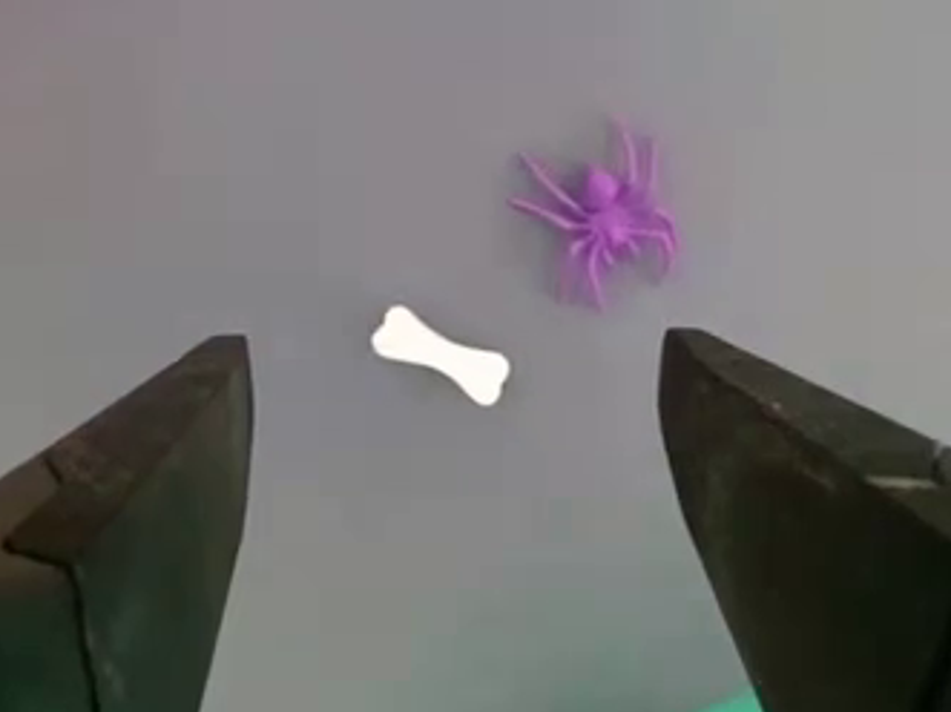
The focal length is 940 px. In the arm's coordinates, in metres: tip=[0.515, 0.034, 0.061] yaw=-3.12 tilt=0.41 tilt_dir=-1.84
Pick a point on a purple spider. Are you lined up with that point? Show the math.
Purple spider: pixel (601, 216)
Where the gripper would land: (380, 342)
Offset right in the picture ≈ 0.040 m
Offset up in the picture ≈ 0.022 m
Picture right, in the arm's axes = (cos(yaw), sin(yaw)) = (cos(-3.12), sin(-3.12)) = (-1.000, -0.022)
Picture up, in the arm's axes = (-sin(yaw), cos(yaw)) = (0.022, -1.000)
Move = offset right × picture right + offset up × picture up = 0.040 × (-1.000, -0.022) + 0.022 × (0.022, -1.000) = (-0.040, -0.023) m
New position = tip + move = (0.515, 0.034) + (-0.040, -0.023) = (0.475, 0.011) m
Length of the move = √((-0.040)² + (-0.023)²) = 0.046 m
Lined up (within 0.02 m)? 0.046 ≥ 0.02, so no
